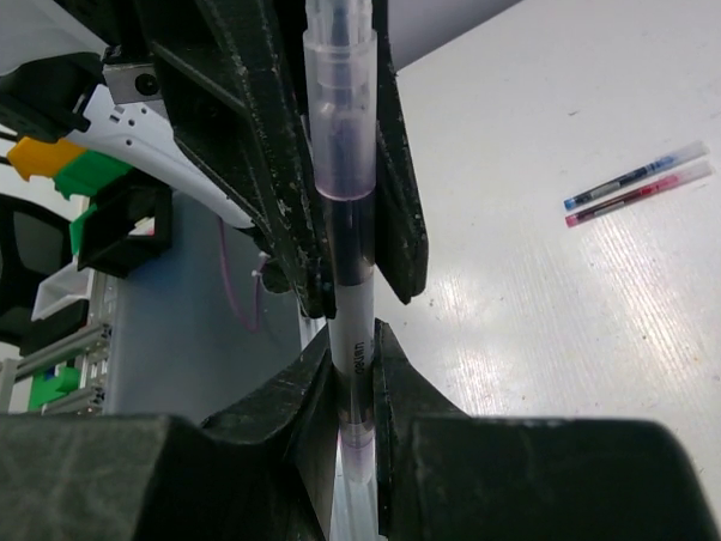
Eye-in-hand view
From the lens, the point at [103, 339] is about 86.0 cm away.
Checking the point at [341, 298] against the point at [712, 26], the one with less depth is the point at [341, 298].
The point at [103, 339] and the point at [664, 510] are 96.8 cm apart.
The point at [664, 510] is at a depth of 3.0 cm.
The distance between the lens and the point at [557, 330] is 47.4 cm.
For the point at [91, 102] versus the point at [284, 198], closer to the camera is the point at [284, 198].
